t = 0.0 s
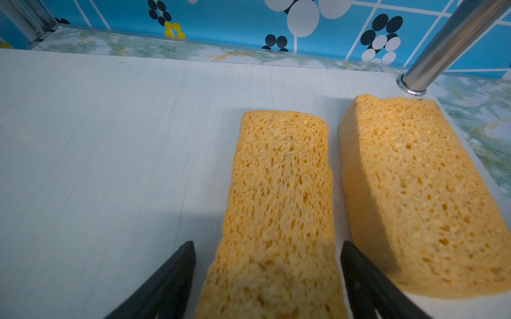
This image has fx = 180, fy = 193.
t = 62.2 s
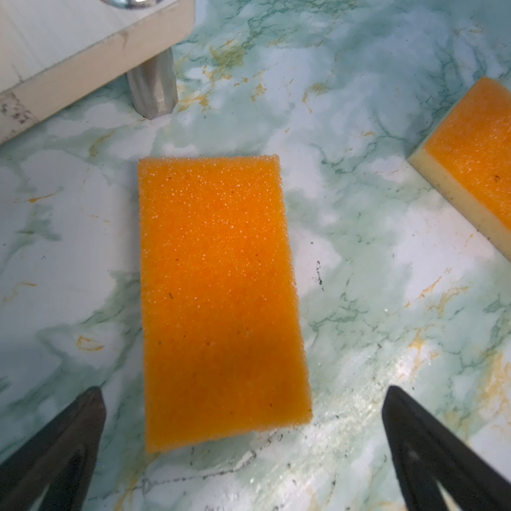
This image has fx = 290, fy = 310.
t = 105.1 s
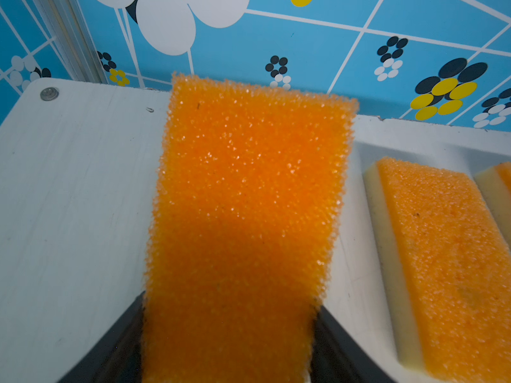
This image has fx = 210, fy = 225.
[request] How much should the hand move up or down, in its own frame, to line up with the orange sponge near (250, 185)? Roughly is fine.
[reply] Up 5 centimeters
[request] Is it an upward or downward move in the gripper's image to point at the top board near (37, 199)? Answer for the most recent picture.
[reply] Up
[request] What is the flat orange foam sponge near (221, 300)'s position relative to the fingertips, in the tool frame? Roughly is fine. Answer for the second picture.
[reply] Left 1 centimeter, then up 1 centimeter, then forward 4 centimeters
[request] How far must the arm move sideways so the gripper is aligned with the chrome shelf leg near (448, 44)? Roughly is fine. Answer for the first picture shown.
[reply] Right 16 centimeters
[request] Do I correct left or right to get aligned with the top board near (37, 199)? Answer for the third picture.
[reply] Left
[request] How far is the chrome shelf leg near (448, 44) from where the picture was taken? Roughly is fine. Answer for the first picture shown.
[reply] 15 centimeters
